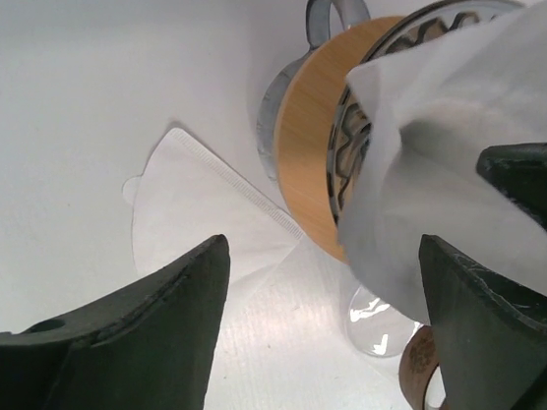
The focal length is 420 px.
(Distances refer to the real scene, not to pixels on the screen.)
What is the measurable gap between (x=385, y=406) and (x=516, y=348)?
0.323 metres

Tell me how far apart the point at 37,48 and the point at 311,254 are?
21.0 centimetres

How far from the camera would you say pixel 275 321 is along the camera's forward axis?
0.316 metres

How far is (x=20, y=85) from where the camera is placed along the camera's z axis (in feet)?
0.838

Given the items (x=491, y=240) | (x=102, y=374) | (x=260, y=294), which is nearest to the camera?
(x=102, y=374)

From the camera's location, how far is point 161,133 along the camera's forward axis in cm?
27.4

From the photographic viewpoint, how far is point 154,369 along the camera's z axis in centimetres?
8.9

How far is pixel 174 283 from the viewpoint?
0.102 meters

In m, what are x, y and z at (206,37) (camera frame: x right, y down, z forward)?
(-0.041, -0.104, 0.267)

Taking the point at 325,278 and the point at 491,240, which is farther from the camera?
the point at 325,278

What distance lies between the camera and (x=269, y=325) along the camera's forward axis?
0.315 meters

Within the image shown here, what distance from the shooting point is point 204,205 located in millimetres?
288

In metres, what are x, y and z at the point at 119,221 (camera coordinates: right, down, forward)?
(-0.095, 0.010, 0.281)

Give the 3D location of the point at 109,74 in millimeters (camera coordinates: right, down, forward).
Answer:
(-96, -78, 262)

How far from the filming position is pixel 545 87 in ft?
0.429

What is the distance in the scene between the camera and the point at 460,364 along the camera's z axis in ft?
0.326

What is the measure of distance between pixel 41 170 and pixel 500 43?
25.3 centimetres

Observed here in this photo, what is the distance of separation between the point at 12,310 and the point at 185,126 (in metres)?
0.153

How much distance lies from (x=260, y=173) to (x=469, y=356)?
21.3cm

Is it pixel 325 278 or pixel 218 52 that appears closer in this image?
pixel 218 52

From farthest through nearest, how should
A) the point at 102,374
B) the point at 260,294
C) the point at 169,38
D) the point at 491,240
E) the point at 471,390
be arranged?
1. the point at 260,294
2. the point at 169,38
3. the point at 491,240
4. the point at 471,390
5. the point at 102,374

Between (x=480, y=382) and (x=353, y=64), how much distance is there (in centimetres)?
13.4

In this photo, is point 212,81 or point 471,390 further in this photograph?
point 212,81
